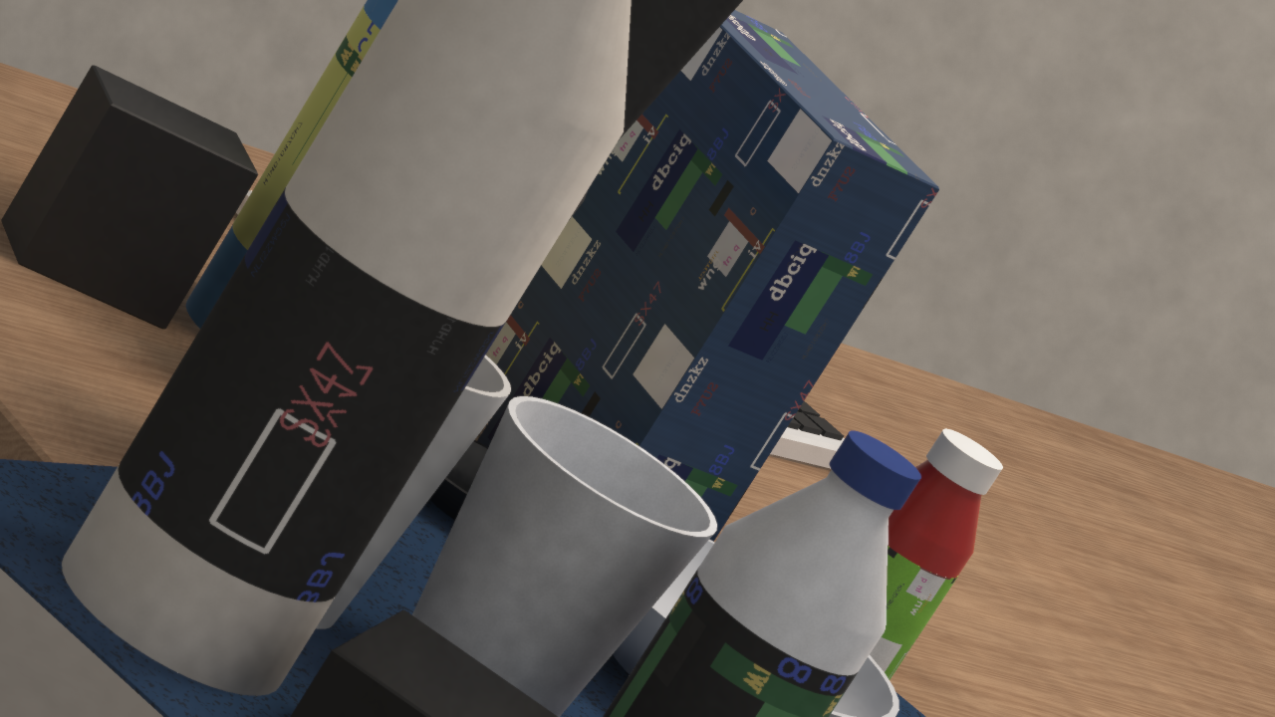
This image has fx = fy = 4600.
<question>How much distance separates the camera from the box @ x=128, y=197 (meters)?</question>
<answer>~1.87 m.</answer>
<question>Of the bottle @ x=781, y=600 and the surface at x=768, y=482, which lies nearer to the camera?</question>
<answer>The bottle @ x=781, y=600.</answer>
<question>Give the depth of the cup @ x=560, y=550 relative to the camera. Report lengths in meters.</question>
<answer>~1.65 m.</answer>
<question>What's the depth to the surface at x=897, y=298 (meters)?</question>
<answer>~4.42 m.</answer>
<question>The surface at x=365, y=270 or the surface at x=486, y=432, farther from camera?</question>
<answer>The surface at x=486, y=432.</answer>
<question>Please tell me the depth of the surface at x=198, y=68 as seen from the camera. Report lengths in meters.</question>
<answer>~4.64 m.</answer>
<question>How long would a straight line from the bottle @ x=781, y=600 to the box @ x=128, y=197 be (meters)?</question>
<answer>~0.41 m.</answer>
